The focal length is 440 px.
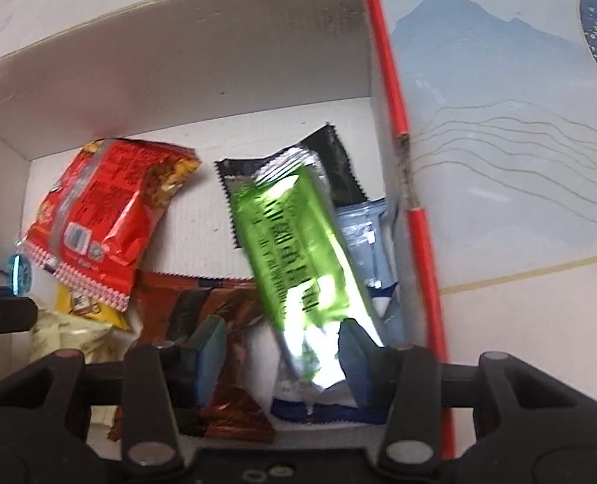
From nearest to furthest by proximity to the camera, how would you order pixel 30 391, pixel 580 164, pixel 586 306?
pixel 30 391, pixel 586 306, pixel 580 164

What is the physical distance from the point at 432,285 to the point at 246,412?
0.11 metres

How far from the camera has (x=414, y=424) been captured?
0.219 feet

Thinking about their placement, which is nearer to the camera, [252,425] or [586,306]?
[252,425]

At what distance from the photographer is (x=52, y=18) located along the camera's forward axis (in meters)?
0.36

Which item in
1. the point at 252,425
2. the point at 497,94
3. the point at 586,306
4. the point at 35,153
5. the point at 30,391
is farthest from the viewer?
the point at 35,153

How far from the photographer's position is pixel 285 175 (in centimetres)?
21.4

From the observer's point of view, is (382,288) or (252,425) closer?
(252,425)

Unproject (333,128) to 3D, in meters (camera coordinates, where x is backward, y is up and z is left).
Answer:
(-0.253, 0.067, -0.021)

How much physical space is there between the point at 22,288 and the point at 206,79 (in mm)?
197

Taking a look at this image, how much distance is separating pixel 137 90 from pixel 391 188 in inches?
6.55

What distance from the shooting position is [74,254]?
0.773 ft

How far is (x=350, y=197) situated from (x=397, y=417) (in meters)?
0.18

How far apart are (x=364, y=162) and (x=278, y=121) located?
6.4cm

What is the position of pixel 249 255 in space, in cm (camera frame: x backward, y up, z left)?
(-21.0, -0.7, 2.3)

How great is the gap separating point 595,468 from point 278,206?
0.18 m

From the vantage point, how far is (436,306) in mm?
134

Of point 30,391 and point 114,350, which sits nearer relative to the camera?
point 30,391

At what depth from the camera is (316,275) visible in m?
0.20

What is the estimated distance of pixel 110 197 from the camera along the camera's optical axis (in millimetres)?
241

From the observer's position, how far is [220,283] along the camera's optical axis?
226 millimetres

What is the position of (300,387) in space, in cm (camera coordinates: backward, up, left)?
(-19.1, -6.6, -0.1)

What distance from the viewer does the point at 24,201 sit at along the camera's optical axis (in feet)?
0.98
